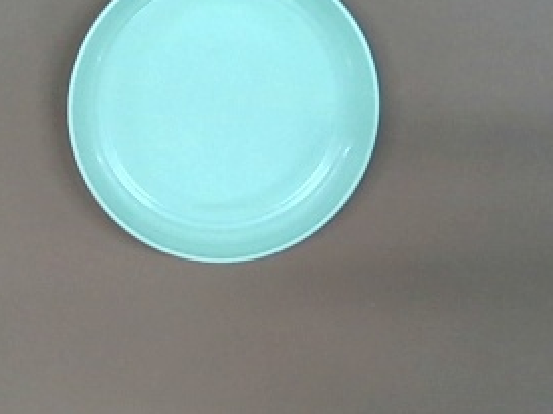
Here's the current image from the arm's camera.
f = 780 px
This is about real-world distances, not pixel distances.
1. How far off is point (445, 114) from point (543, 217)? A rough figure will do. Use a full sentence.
distance from point (543, 217) to point (445, 114) is roughly 108 millimeters
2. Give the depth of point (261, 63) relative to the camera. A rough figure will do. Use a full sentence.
The depth of point (261, 63) is 515 millimeters.
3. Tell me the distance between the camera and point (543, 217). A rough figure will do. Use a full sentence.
The distance from the camera to point (543, 217) is 578 millimeters.
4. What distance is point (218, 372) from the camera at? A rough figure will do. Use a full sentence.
Seen from the camera, point (218, 372) lies at a depth of 587 millimeters.
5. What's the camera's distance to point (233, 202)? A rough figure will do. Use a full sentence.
The camera is separated from point (233, 202) by 542 millimeters.
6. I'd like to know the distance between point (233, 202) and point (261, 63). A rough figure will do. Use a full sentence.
Point (261, 63) lies at a distance from point (233, 202) of about 96 millimeters.
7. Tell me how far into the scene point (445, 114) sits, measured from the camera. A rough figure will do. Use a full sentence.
From the viewpoint of this photo, point (445, 114) is 546 millimeters away.
